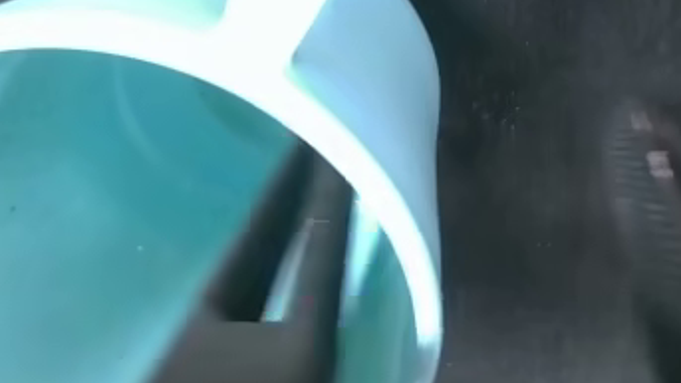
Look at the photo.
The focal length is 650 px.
Question: Report the depth difference of point (461, 340) with respect to point (173, 165). Measure in inches.
Answer: approximately 1.4 inches

Question: Report the depth difference of point (463, 189) with respect to point (118, 364). Measure in inches.
Answer: approximately 1.6 inches

Question: Report the depth difference of point (539, 0) with respect to point (225, 280). Measure in inches.
Answer: approximately 1.5 inches

Question: In the actual world, point (173, 165) is how far from point (461, 340)? Measure in inches.
Answer: approximately 4.1 inches

Question: Point (36, 133) — depth? Measure in inches.
Answer: approximately 5.5 inches

Question: Estimate the true distance between point (36, 133) and point (118, 364). Measure in inches.
Answer: approximately 1.9 inches

Question: Not the pixel distance, the real one: how far is point (539, 0) from point (225, 280)? Measure in inches.
Answer: approximately 3.8 inches

